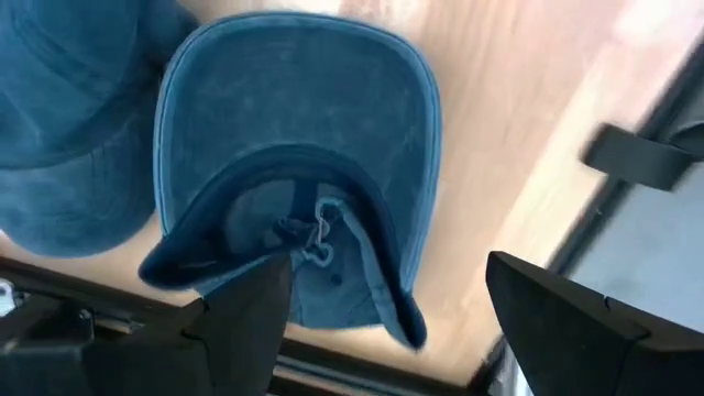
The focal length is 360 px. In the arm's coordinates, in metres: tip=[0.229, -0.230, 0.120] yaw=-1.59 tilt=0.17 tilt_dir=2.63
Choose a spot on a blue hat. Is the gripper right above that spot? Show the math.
Blue hat: pixel (297, 143)
Spot straight below the gripper: (388, 156)
Error right in the picture ≈ -0.053 m
Error up in the picture ≈ 0.000 m
Picture right, in the arm's axes = (cos(yaw), sin(yaw)) = (cos(-1.59), sin(-1.59)) = (-0.019, -1.000)
Picture up, in the arm's axes = (-sin(yaw), cos(yaw)) = (1.000, -0.019)
Move = error right × picture right + error up × picture up = -0.053 × (-0.019, -1.000) + 0.000 × (1.000, -0.019) = (0.001, 0.053) m
New position = tip + move = (0.229, -0.230) + (0.001, 0.053) = (0.230, -0.177) m
Distance to move = √(0.001² + 0.053²) = 0.053 m
Lined up (within 0.02 m)? 0.053 ≥ 0.02, so no
